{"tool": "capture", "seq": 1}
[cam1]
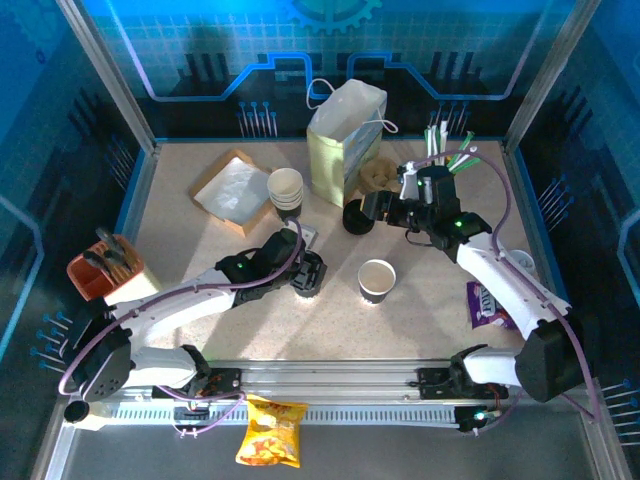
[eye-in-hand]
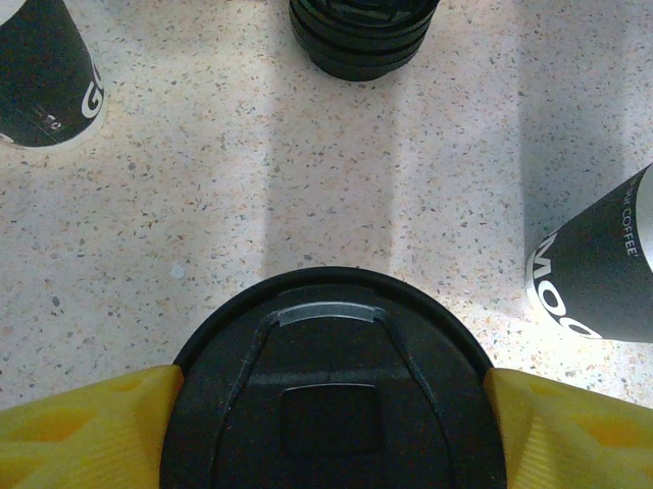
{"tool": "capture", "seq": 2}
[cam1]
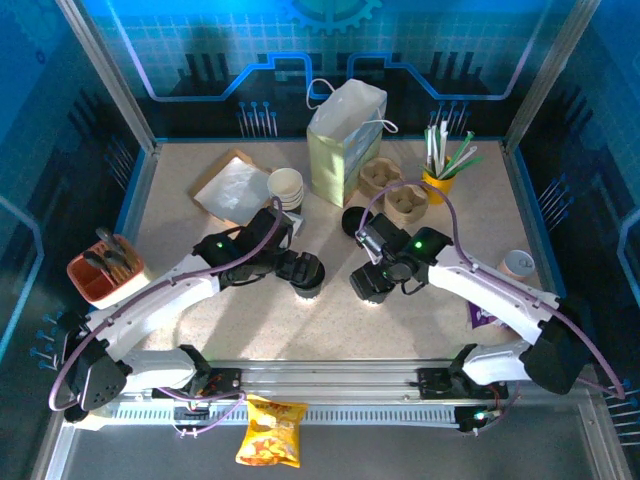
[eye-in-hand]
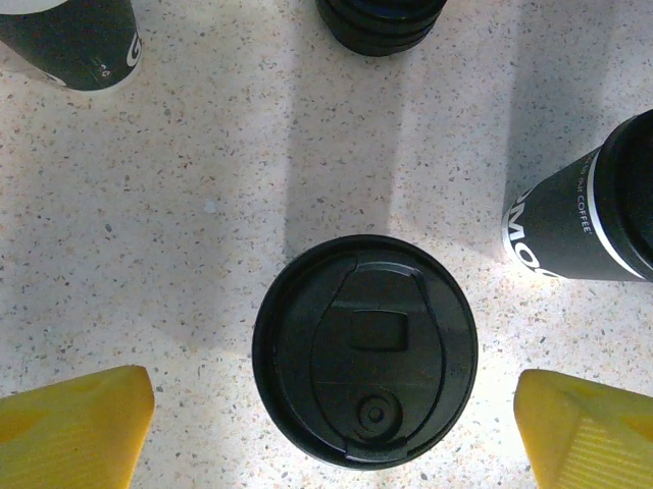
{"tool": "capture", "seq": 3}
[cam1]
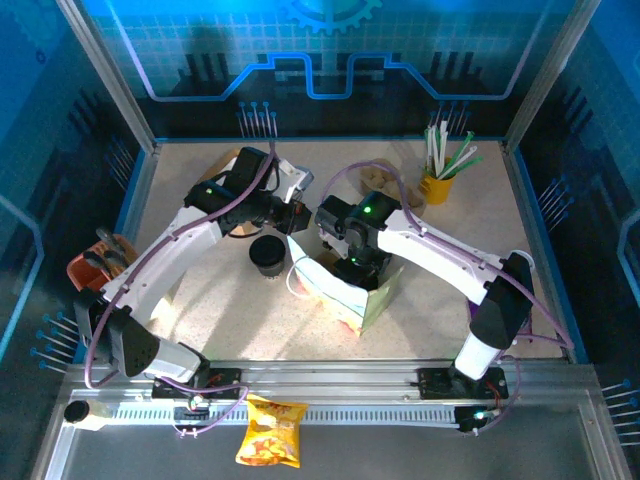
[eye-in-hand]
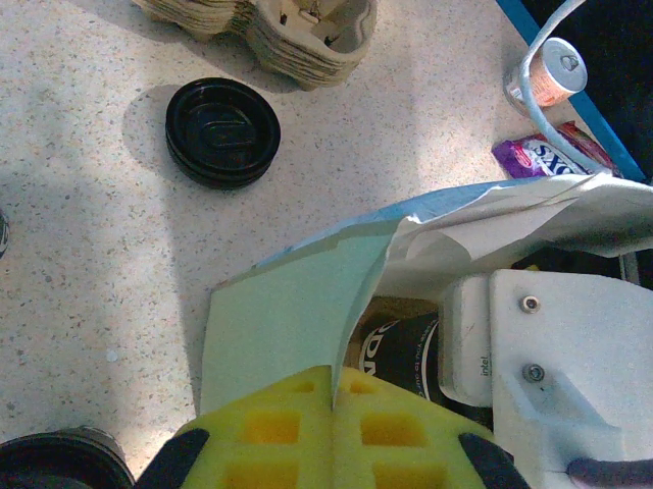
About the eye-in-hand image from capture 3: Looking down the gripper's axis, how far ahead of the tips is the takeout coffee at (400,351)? 5.3 inches or so.
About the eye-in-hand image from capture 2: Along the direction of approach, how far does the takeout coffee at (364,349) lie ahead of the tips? Close to 1.6 inches.
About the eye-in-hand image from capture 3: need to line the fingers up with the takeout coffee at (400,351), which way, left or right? My answer: right.
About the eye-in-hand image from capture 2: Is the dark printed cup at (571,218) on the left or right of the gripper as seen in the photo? Right.
